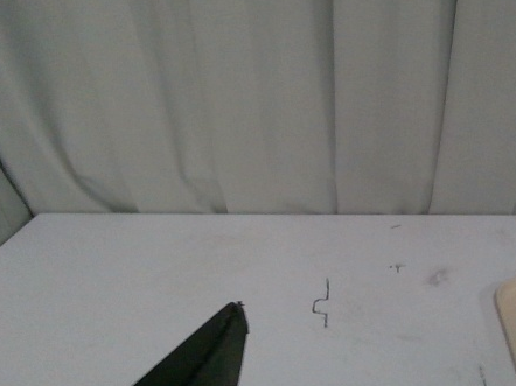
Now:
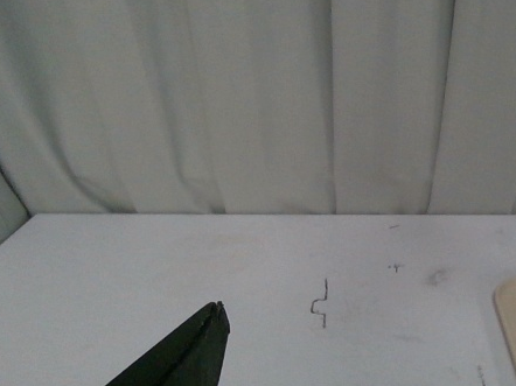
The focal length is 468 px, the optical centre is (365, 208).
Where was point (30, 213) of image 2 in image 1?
[33, 213]
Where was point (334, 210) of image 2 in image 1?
[336, 210]
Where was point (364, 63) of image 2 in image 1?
[366, 63]
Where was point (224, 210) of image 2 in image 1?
[226, 210]
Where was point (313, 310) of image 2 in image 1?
[315, 310]
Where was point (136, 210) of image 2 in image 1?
[138, 210]
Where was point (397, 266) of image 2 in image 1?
[398, 266]
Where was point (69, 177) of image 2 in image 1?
[71, 177]
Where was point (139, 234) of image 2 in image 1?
[141, 234]
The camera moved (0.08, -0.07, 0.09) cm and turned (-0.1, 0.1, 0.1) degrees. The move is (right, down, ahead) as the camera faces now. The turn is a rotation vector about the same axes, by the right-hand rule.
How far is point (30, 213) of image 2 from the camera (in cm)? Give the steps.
In image 1: (33, 213)
Lens distortion: small
Corrected for the turn = (33, 213) rotated by (0.1, -0.1, -0.1) degrees = (32, 213)
Parallax in x = 32 − 30 = 2 px, too small to triangulate
Depth by eye ≈ 62.6 cm
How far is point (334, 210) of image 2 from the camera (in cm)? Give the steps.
In image 1: (336, 210)
Lens distortion: small
Corrected for the turn = (336, 210) rotated by (0.1, -0.1, -0.1) degrees = (335, 209)
Parallax in x = 335 − 334 = 1 px, too small to triangulate
Depth by eye ≈ 61.5 cm
